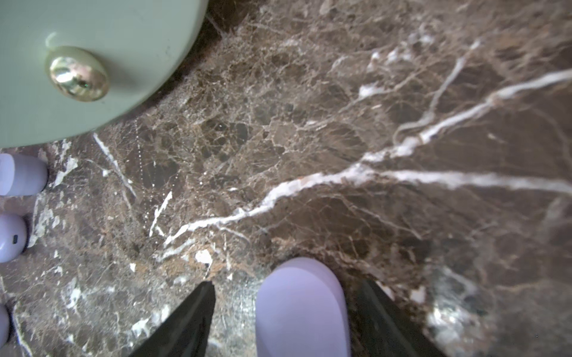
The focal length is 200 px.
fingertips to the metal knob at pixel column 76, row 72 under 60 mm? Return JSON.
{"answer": false}
